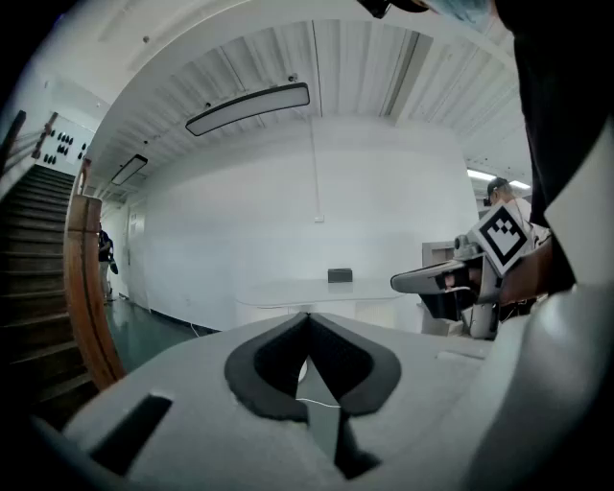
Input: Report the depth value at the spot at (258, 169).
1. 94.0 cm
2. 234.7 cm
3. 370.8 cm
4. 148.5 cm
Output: 4. 148.5 cm
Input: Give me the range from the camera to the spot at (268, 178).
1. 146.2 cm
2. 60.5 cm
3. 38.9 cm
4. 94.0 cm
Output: 1. 146.2 cm
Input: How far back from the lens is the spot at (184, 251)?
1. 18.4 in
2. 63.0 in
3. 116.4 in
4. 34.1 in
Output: 2. 63.0 in
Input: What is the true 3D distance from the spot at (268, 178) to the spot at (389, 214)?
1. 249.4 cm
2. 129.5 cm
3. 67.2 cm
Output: 2. 129.5 cm
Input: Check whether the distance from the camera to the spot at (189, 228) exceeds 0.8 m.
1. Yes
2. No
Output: 1. Yes
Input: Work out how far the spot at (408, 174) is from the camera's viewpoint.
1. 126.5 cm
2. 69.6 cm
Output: 1. 126.5 cm
